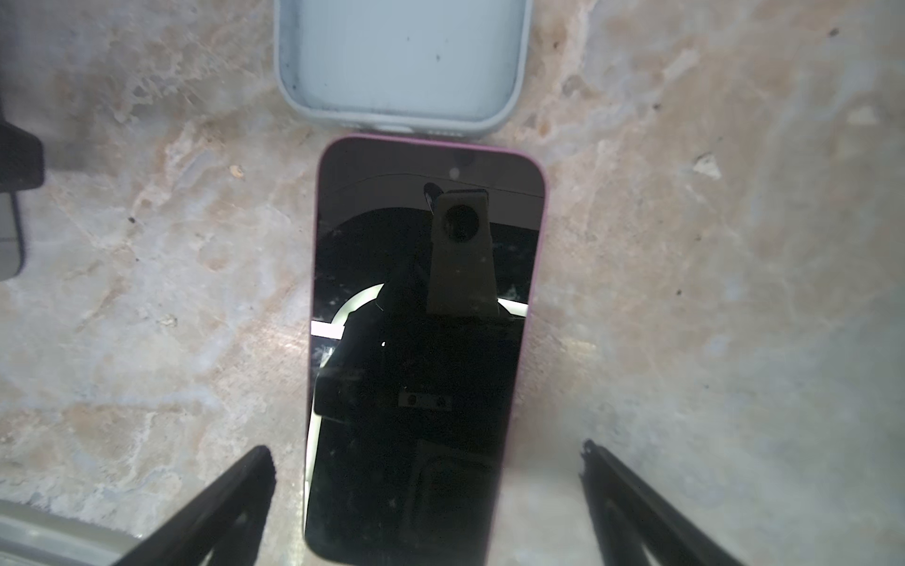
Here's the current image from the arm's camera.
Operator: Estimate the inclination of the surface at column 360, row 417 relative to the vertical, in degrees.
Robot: 87
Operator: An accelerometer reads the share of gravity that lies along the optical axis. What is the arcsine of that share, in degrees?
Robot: 81
